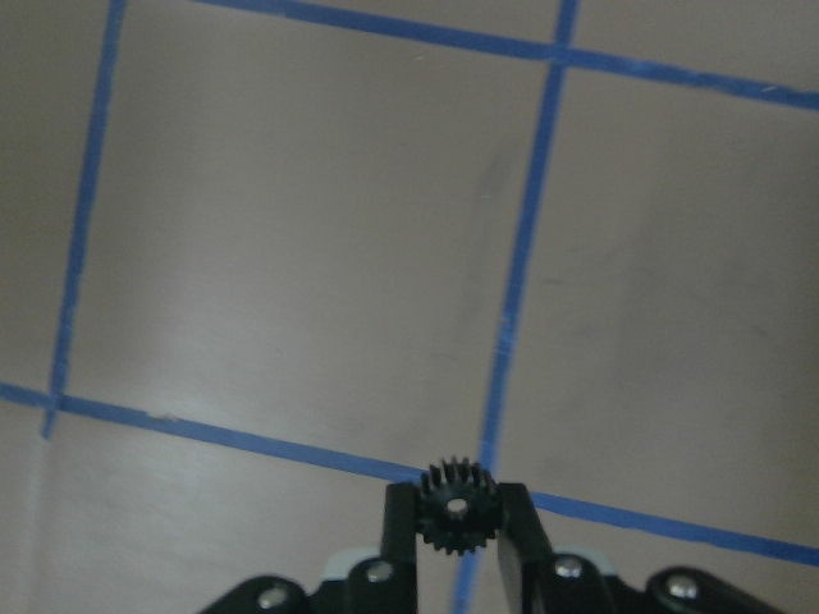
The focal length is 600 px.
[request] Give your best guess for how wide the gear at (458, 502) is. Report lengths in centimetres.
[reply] 2.0 cm
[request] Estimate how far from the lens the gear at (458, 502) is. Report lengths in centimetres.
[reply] 15.9 cm
